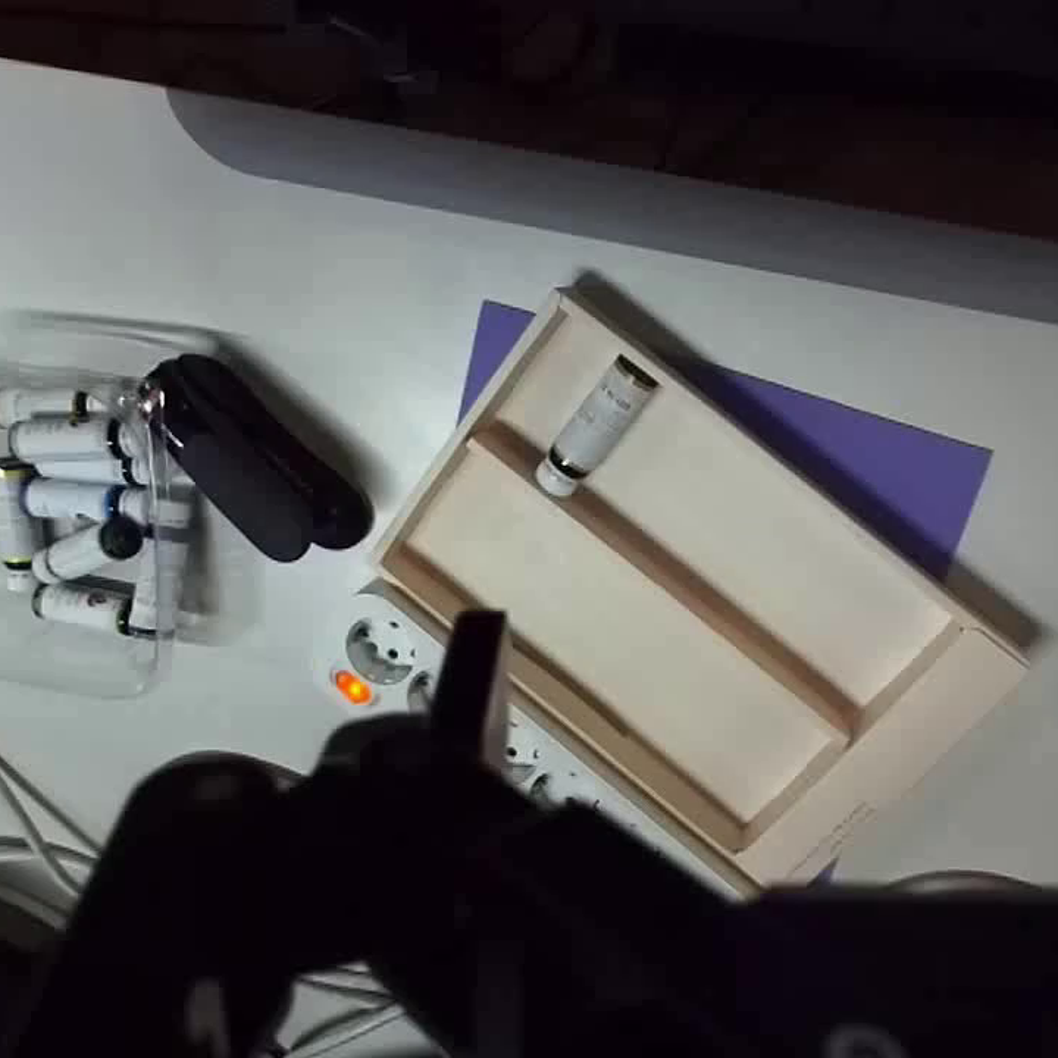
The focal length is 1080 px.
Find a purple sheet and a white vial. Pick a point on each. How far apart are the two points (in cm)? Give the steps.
Purple sheet: pixel (876, 456), depth ≈ 51.3 cm
White vial: pixel (604, 418), depth ≈ 51.5 cm
Difference in the image plane ≈ 13.1 cm
Depth difference = 51.5 - 51.3 = 0.2 cm
Distance = √(difference in the image plane² + depth difference²) = √(13.1² + 0.2²) = 13.1 cm
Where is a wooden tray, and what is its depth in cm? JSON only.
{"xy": [891, 742], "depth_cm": 53.2}
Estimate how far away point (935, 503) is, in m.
0.513
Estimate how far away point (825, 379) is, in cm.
51.0
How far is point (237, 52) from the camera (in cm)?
135.0
